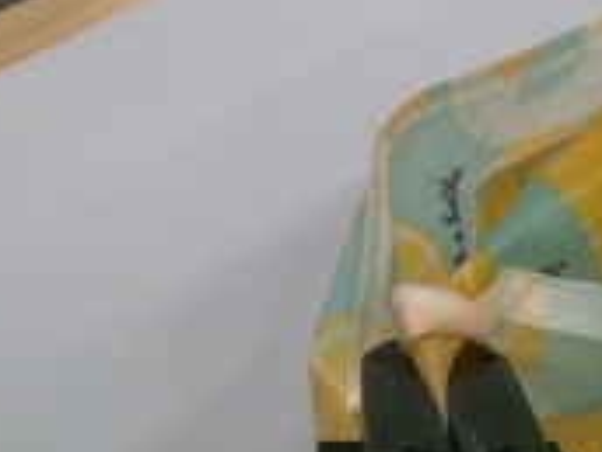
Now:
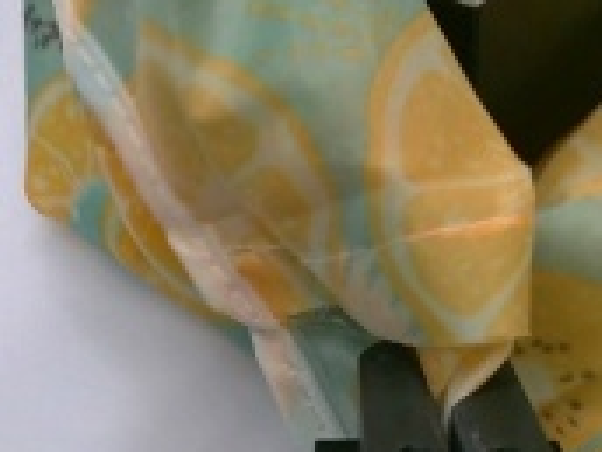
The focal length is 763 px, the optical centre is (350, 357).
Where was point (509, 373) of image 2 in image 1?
on the gripper
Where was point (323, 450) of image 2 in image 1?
on the gripper
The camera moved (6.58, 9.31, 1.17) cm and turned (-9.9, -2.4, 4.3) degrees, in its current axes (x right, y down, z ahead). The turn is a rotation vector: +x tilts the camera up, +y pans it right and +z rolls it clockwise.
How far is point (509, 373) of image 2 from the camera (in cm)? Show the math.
Match in image 1: it moves with the camera, so can't triangulate
Depth: about 9.5 cm
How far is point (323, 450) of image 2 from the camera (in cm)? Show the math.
Match in image 1: it moves with the camera, so can't triangulate
Depth: about 9.0 cm
